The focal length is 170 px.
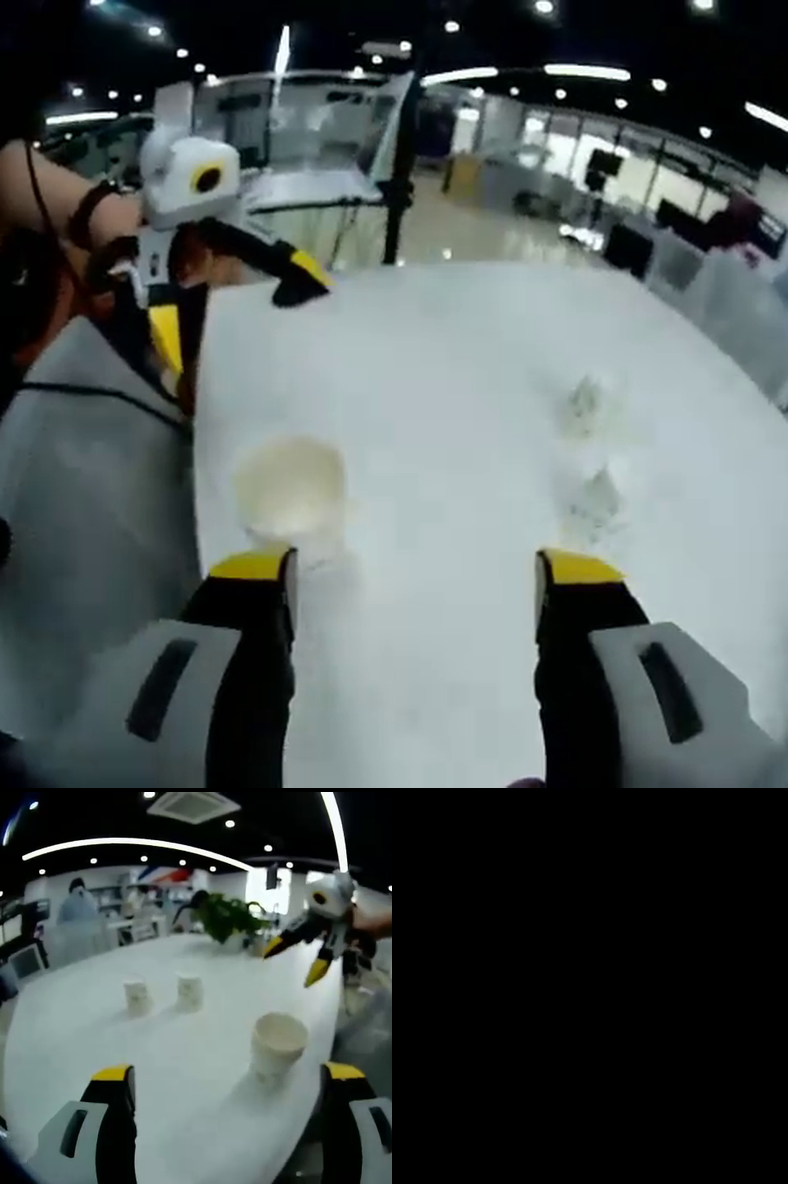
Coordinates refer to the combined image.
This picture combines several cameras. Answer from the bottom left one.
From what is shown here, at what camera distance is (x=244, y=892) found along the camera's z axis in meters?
5.150

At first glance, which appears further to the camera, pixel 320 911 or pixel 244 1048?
pixel 244 1048

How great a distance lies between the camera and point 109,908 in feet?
13.433

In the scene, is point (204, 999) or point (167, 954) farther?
point (167, 954)

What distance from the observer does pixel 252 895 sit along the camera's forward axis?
4.982 m

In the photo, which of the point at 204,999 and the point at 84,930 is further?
the point at 84,930

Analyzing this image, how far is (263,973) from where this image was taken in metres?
0.618

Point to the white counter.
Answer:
(74, 1037)

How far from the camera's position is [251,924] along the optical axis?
0.765 meters

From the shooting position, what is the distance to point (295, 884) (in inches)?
158.97

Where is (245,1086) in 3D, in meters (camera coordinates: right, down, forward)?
(0.071, 0.151, 0.228)

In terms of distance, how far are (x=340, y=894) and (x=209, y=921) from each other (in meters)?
0.681

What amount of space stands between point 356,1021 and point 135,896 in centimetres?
522.7

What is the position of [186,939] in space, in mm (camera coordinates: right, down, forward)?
(-71, -337, 1183)

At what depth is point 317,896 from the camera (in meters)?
0.188

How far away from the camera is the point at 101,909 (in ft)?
12.962

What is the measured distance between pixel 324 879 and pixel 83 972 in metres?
0.911

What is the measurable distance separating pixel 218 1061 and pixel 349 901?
0.346m
